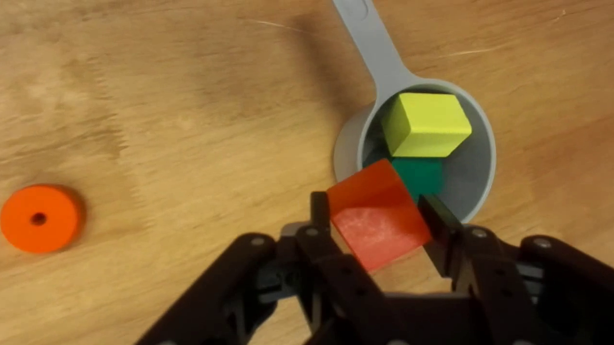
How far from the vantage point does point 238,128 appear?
0.732 ft

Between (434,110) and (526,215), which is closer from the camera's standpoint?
(434,110)

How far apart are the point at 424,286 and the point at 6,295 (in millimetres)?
262

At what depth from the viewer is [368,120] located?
0.18m

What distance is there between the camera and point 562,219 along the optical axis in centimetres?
29.7

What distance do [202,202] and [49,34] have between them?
0.403 ft

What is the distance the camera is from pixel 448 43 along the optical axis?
261mm

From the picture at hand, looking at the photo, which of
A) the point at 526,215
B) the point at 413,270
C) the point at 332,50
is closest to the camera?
the point at 332,50

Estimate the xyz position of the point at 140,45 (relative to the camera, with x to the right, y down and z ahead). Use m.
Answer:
(-0.096, -0.074, 0.206)

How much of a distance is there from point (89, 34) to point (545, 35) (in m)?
0.33

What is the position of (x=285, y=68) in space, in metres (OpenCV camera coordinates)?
(-0.014, -0.067, 0.229)

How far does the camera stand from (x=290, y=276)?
4.65 inches

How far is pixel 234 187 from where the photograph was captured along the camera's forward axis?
0.735 feet

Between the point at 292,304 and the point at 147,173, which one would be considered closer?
the point at 147,173

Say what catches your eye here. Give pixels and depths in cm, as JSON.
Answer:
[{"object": "green block", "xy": [420, 175], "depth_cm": 22.0}, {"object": "yellow block", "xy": [432, 127], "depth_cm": 18.2}, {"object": "red block", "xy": [378, 216], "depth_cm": 15.8}]

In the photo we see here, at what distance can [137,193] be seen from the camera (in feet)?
0.69

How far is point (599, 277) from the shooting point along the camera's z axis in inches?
3.94
